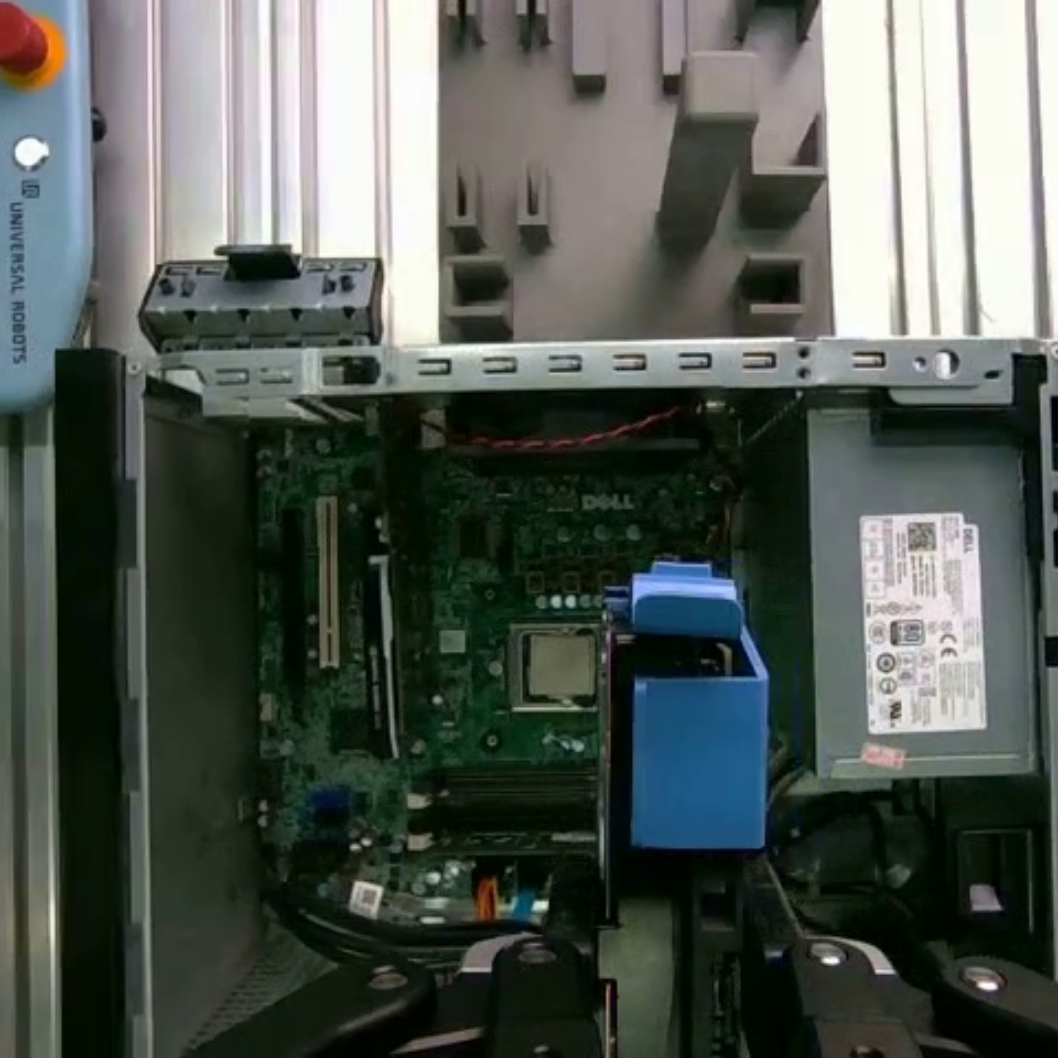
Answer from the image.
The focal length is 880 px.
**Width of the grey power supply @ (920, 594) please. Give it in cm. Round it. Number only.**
8

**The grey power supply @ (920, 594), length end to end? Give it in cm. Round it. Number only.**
12

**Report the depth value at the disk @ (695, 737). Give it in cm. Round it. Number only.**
13

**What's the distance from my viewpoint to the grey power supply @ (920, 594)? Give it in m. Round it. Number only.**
0.31

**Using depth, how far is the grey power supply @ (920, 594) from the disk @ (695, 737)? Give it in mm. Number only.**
206

